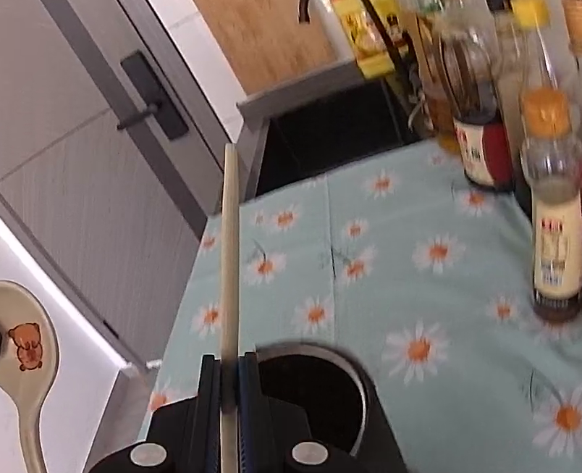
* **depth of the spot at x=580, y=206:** 28.4 cm
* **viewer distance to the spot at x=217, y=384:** 10.4 cm
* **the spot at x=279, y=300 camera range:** 52.7 cm
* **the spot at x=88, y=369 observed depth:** 169.3 cm
